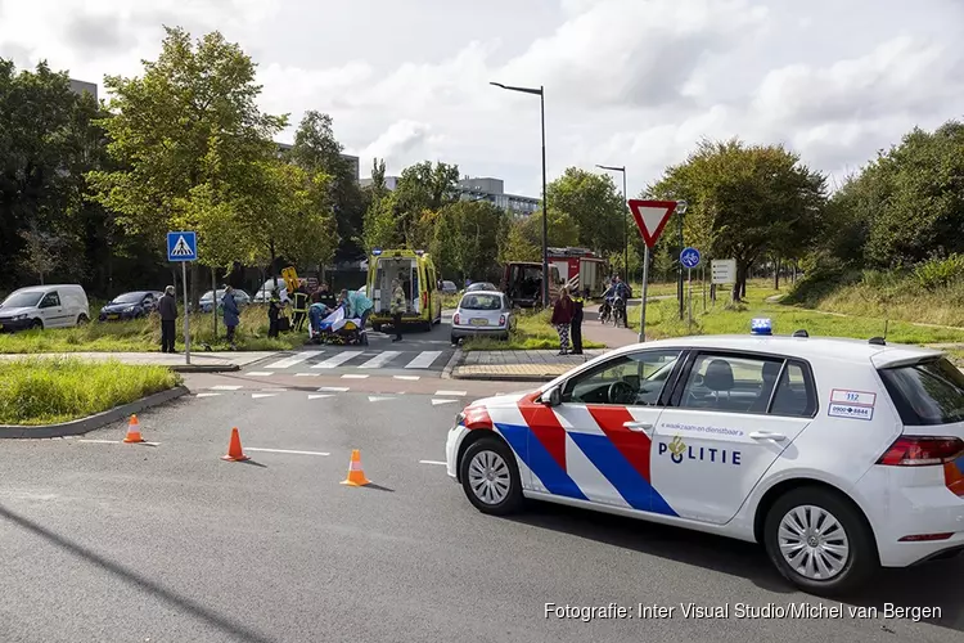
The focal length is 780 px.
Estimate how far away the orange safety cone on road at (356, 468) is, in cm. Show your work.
Endpoints: (355, 449), (355, 486)
Actual size ≈ 34.9 cm
Size in the image = 486 - 449 = 37 px
Depth = focal length * actual size / size in the image = 780 * 34.9 / 37 = 735.7 cm
